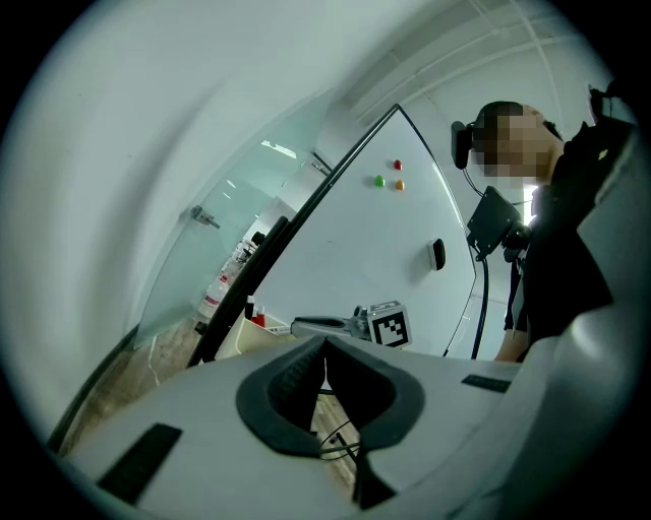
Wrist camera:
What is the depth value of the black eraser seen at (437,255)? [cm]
Approx. 44.9 cm.
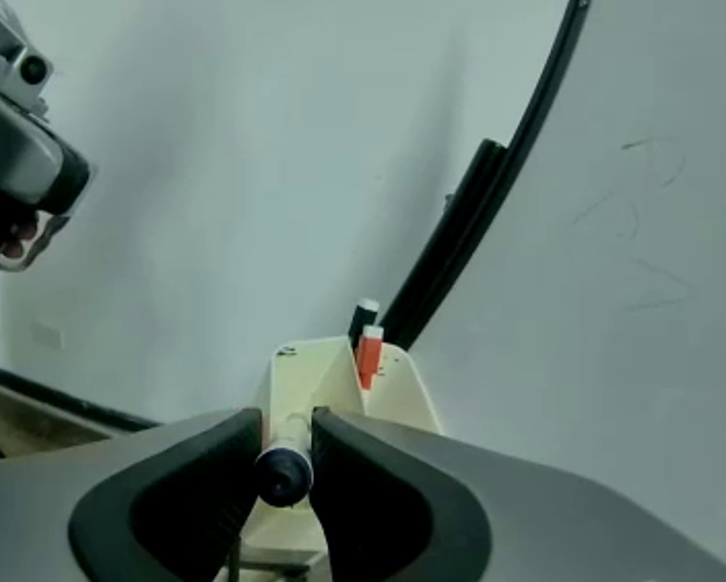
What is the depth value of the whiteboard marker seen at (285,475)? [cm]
Approx. 9.8 cm.
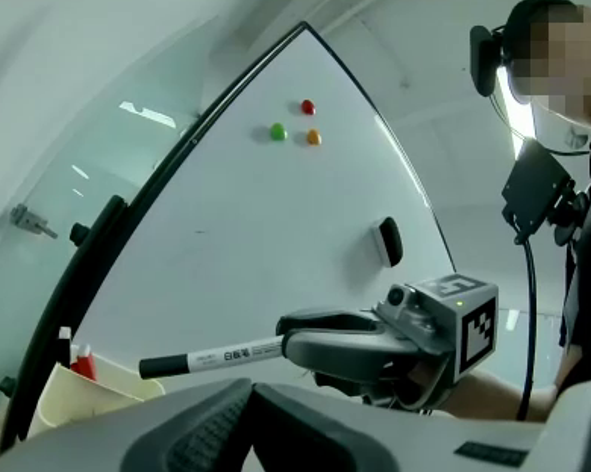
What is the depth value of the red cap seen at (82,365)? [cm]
Approx. 12.3 cm.
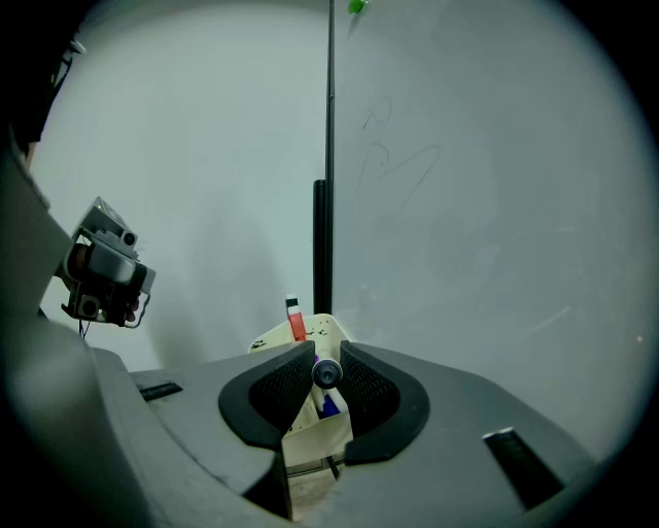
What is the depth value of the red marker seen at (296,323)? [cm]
Approx. 15.0 cm.
